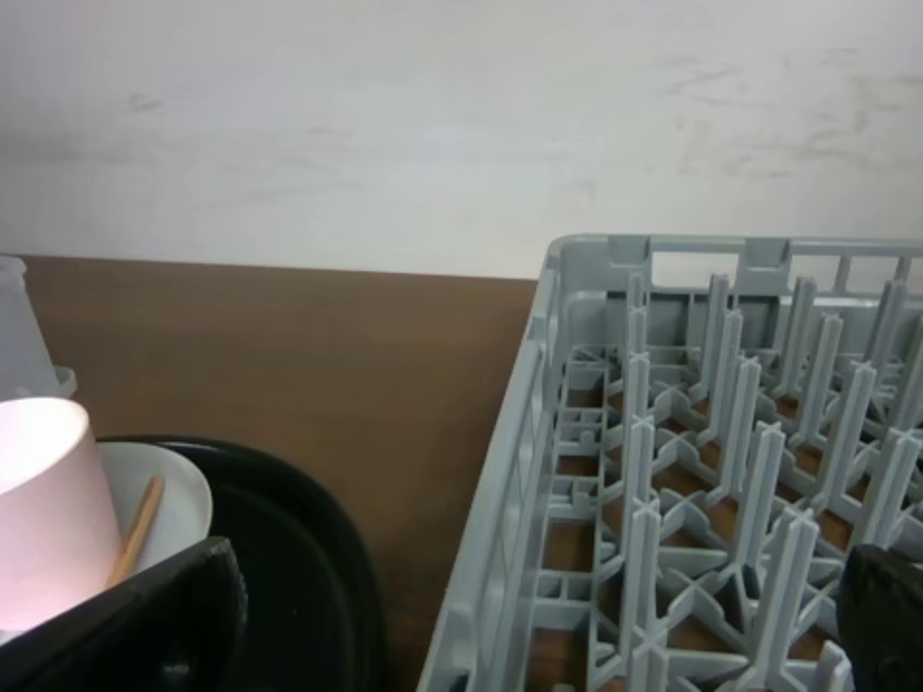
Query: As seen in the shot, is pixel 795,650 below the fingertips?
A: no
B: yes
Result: B
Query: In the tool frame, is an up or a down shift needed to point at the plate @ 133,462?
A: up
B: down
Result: B
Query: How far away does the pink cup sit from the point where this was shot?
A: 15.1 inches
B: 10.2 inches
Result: B
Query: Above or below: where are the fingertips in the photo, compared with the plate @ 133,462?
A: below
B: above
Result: A
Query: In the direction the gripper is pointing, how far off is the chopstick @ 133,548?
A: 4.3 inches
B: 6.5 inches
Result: B
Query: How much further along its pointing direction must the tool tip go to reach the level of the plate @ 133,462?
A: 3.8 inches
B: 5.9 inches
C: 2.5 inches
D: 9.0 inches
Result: D
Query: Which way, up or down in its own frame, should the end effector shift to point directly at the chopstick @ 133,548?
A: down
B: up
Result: A
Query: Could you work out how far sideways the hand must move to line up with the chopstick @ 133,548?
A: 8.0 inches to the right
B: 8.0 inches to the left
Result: B
